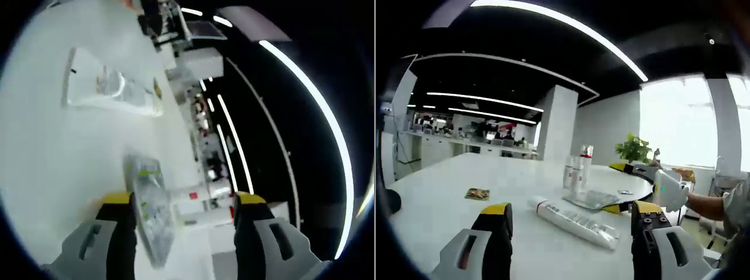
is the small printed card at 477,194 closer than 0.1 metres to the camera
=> no
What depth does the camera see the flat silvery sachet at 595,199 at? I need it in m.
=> 0.35 metres or so.
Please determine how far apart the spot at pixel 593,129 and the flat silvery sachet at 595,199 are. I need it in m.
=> It's about 3.36 metres.
